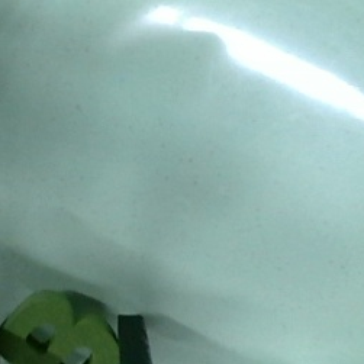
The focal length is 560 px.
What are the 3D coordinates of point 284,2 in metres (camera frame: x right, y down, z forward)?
(0.026, -0.046, 0.145)

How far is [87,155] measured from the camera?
5.93 inches

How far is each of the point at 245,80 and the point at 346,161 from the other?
34mm

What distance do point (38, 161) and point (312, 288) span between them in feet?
0.271

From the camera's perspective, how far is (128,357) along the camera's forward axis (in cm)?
13.6

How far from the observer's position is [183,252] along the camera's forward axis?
0.522 feet

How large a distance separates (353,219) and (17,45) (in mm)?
101

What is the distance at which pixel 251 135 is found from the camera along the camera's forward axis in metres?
0.153

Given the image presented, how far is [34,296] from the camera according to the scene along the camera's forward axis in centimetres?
15.1

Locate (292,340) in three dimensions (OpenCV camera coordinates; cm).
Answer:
(3.0, 4.4, 16.6)

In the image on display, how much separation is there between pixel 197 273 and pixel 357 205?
0.046 metres

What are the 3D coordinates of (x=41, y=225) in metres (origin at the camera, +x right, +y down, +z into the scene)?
(-0.039, 0.012, 0.154)

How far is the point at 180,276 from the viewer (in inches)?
6.32

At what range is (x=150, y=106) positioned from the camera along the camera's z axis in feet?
0.489

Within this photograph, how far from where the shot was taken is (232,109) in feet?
0.495

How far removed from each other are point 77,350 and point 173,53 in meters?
0.084

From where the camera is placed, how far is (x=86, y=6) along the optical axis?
0.141 meters
